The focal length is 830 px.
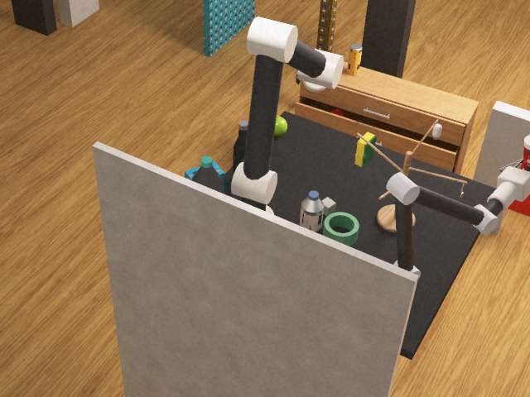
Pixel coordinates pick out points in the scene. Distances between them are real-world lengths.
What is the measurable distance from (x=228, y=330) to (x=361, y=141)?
71.7 centimetres

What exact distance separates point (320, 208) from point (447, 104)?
4.286 feet

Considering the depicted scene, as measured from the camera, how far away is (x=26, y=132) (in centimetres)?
416.4

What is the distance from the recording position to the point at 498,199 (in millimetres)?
2131

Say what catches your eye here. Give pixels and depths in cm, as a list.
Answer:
- bottle (312, 212): 241.2 cm

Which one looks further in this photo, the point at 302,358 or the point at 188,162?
the point at 188,162

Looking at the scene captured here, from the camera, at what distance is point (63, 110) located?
4312mm

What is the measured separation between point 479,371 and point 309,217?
1.201 metres

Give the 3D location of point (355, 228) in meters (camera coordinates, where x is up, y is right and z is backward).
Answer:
(-0.089, 0.266, -2.436)

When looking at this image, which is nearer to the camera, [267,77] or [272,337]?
[272,337]

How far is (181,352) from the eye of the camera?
2.299 m

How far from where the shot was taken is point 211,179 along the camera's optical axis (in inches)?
88.52

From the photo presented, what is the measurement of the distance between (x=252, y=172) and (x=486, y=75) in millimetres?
2768

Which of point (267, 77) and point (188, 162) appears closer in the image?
point (267, 77)

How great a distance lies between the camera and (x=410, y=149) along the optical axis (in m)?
3.533

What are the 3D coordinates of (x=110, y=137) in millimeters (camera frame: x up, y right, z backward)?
(305, -774, -4161)

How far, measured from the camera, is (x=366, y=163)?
250.4 cm

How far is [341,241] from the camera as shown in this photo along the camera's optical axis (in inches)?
95.51
